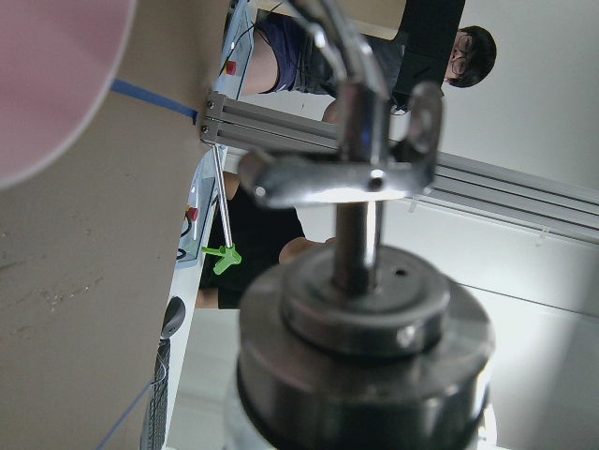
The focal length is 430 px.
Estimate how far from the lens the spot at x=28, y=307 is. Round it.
12 inches.
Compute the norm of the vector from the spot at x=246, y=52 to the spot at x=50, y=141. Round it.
43 inches.
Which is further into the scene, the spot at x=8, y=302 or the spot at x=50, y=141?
The spot at x=8, y=302.
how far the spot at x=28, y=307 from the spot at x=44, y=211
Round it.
3 inches.
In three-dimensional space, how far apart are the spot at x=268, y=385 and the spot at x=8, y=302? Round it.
8 inches.
